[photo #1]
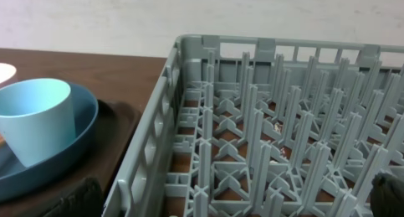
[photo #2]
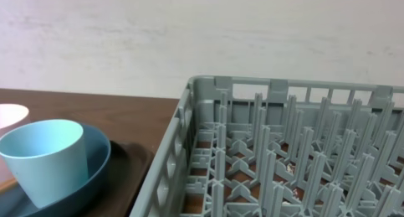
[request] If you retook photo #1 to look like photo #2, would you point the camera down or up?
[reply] up
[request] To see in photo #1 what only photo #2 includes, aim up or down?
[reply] up
